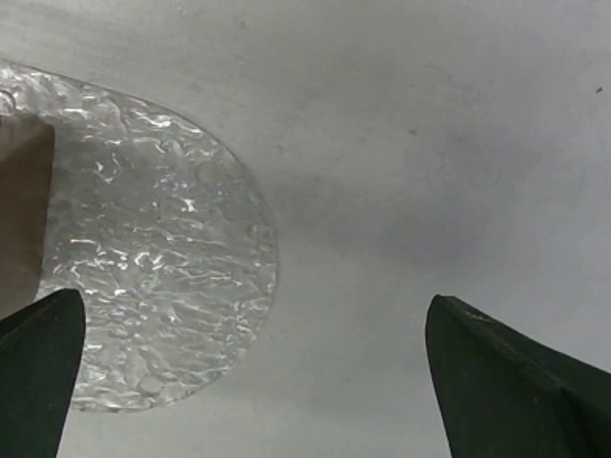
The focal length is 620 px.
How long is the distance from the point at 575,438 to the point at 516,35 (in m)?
0.15

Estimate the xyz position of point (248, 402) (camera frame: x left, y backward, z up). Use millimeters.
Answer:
(22, -234, -67)

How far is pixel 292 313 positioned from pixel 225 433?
0.191 ft

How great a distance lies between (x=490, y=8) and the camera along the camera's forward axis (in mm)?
192

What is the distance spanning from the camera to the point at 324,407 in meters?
0.24

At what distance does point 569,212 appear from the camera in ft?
0.72

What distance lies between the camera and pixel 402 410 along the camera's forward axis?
244 millimetres

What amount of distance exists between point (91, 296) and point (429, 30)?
0.461 ft

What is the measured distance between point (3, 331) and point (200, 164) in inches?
3.89

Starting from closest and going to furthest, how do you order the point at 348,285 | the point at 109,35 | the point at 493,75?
the point at 109,35 → the point at 493,75 → the point at 348,285

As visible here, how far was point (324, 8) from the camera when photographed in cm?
18.5

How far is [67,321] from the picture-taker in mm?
134

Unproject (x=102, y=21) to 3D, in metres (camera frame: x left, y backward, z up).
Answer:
(0.060, -0.177, 0.062)

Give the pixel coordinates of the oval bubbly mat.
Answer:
(159, 265)

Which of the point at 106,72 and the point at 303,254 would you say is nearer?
the point at 106,72

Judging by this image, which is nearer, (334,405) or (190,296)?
(190,296)

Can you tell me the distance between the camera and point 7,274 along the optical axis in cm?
15.6

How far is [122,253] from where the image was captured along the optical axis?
0.20m
